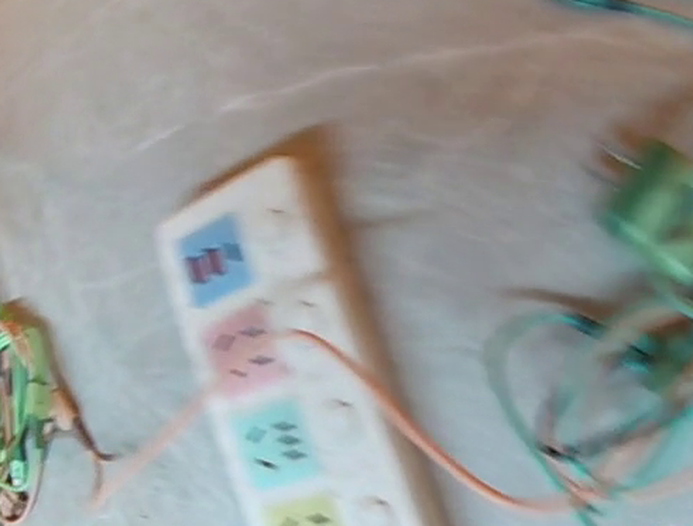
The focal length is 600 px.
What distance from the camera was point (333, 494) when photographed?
0.227 meters

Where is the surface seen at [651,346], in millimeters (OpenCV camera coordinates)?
(117, 32, 206)

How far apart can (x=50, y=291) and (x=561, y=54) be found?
315 millimetres

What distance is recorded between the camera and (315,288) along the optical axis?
23.8cm

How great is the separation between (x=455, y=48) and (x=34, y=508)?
376 mm

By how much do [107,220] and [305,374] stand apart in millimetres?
163

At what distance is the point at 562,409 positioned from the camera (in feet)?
0.749

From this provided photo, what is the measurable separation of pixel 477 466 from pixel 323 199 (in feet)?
0.451

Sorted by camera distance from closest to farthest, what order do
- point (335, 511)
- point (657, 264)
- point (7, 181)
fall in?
point (657, 264) → point (335, 511) → point (7, 181)

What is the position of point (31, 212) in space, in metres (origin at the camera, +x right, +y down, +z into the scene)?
(-0.207, -0.033, 0.349)

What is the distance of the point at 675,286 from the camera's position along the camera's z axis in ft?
0.671

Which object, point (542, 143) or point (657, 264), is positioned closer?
point (657, 264)

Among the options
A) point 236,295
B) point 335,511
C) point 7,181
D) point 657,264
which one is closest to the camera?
point 657,264

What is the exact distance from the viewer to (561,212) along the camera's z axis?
237 mm

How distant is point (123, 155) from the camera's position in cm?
32.3

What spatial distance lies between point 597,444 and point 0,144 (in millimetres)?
419

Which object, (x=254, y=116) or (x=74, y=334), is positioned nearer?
(x=254, y=116)

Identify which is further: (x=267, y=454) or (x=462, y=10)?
(x=462, y=10)

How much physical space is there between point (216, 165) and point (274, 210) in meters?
0.068

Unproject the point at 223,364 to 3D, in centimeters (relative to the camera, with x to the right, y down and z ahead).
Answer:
(-5.3, 4.3, 25.0)

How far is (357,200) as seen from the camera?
0.883 ft

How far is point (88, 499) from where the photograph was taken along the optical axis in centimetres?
31.2

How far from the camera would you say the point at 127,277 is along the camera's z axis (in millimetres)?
312
